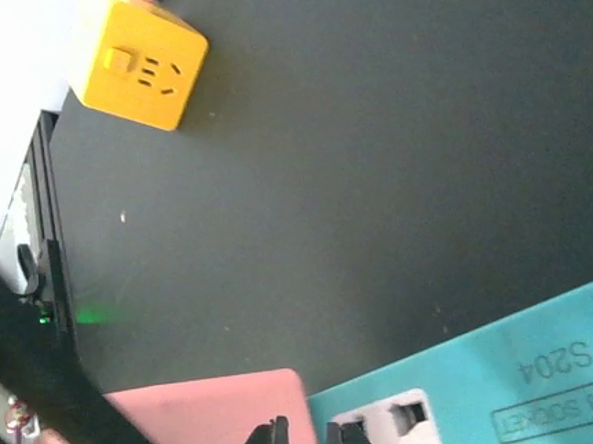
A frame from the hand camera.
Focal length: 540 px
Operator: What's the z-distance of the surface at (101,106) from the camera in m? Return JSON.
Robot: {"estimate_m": 0.304}
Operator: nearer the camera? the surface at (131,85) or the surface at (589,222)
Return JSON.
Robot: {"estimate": "surface at (589,222)"}
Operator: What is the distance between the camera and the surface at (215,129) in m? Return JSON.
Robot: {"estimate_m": 0.292}
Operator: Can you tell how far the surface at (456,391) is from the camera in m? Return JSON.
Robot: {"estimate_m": 0.115}
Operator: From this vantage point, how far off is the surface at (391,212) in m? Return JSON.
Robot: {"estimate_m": 0.182}
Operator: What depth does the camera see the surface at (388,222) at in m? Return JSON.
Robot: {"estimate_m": 0.182}
